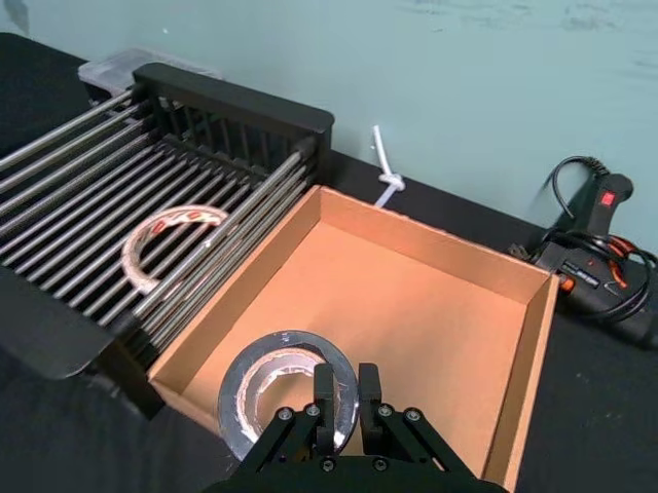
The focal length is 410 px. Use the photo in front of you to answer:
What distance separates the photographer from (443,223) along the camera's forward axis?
0.373m

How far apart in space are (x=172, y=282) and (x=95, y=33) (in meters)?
0.532

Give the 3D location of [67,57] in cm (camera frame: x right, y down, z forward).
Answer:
(-41.2, -30.6, 62.5)

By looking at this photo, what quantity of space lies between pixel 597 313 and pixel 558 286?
31 mm

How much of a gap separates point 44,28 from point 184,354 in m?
0.673

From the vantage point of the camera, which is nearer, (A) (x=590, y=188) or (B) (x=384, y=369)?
(B) (x=384, y=369)

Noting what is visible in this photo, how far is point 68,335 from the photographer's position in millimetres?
194

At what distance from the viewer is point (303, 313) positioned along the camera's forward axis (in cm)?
30.4

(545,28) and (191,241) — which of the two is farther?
(191,241)

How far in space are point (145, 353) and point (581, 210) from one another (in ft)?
1.047

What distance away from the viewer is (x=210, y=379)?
269 mm

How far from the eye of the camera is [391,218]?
0.325 m

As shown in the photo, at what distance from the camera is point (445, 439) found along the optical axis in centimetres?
24.4

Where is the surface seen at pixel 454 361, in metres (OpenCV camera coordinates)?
(0.085, 0.075, 0.279)

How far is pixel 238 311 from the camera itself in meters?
0.293

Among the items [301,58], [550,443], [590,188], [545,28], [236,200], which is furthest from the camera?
[301,58]

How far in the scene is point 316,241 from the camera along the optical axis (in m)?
0.354

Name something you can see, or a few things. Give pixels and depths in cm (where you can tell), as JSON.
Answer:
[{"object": "tray floor", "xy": [411, 309], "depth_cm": 30.7}, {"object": "roll", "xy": [276, 345]}]
